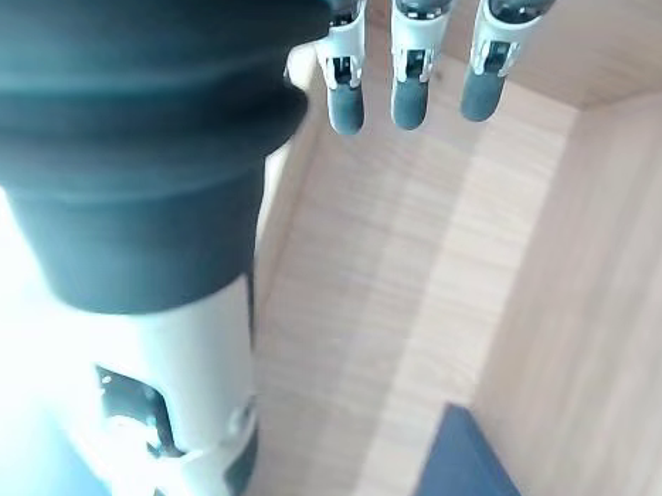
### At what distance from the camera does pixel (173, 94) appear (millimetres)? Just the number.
48

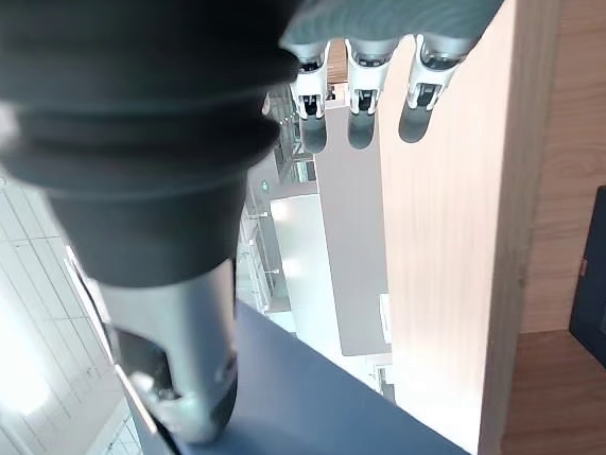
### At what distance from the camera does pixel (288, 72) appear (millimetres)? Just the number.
62

